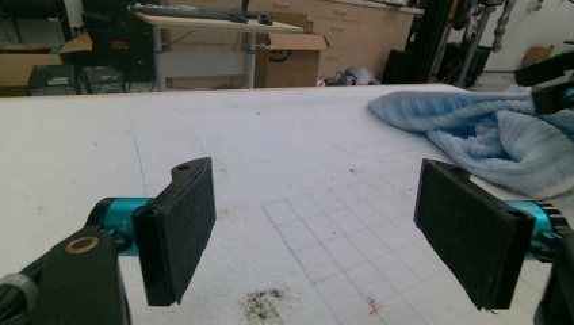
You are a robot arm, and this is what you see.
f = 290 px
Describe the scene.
Two black gripper jaws with teal parts are open over a white tabletop marked with a drawn grid and some dark specks. A crumpled blue and white cloth lies on the right. Behind the table are cardboard boxes, drawers and other equipment.
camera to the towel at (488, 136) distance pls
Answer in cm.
31.8
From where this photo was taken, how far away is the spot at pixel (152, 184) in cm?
21.8
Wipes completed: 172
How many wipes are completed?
172 wipes are completed.
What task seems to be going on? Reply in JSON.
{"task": "possibly wiping or cleaning the tabletop"}
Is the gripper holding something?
No, there is nothing between the gripper's jaws.
